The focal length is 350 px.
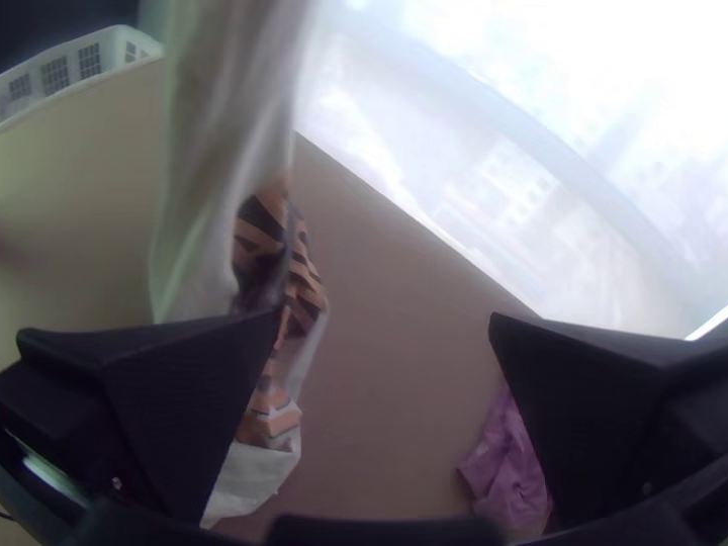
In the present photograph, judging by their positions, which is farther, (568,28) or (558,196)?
(558,196)

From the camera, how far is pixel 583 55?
1.413 ft

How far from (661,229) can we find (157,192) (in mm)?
925

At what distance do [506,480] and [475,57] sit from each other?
0.711 meters

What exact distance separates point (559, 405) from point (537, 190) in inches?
27.22

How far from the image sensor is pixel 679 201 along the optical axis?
454 millimetres

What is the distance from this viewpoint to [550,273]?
73.4 cm

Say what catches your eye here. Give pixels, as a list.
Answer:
- hanging t-shirt (223,152)

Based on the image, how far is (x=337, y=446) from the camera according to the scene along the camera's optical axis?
1.189ft

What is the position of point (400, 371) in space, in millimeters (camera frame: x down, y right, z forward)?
(130, 47, 441)

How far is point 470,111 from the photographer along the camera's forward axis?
635 millimetres

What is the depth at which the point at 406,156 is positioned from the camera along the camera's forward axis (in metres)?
0.789

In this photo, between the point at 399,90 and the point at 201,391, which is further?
the point at 399,90

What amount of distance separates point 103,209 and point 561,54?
0.808m

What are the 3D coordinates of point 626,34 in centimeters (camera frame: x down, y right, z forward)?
(-39.3, 44.7, 35.6)

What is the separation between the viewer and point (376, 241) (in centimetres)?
55.3

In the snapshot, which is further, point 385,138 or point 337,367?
point 385,138

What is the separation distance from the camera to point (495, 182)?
0.695 metres
